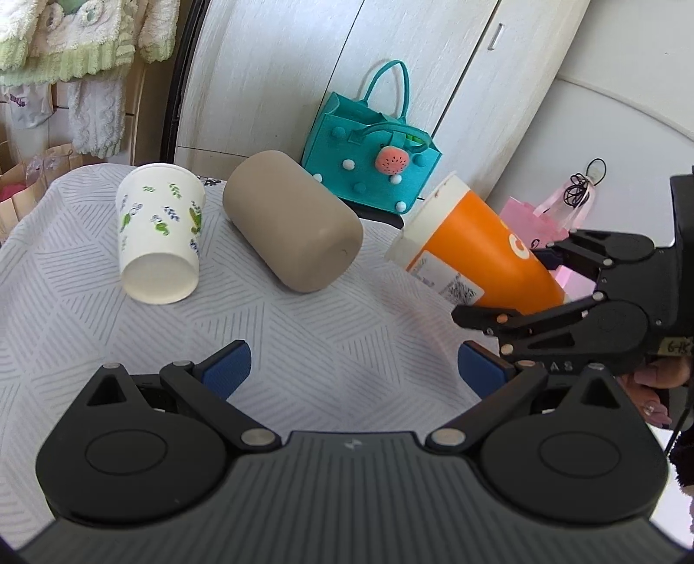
Operator: Checking: how far is point (210, 22) from my camera right now?
Robot: Approx. 53.6 centimetres.
Operator: Check if point (604, 128) is closer to camera than point (259, 296).
Robot: No.
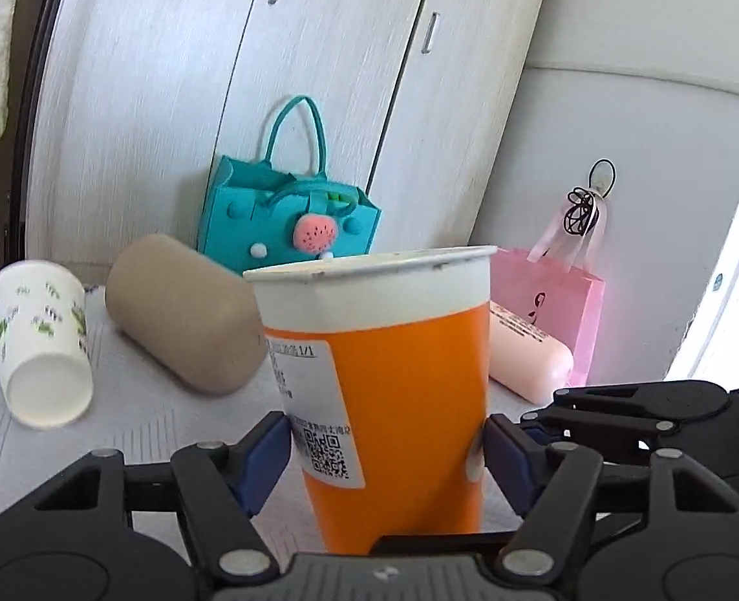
Operator: Checking: how far is point (374, 312) from my camera right now?
Robot: Approx. 11.4 centimetres.
Operator: Check if point (125, 114) is closer to camera than point (733, 471).
Robot: No.
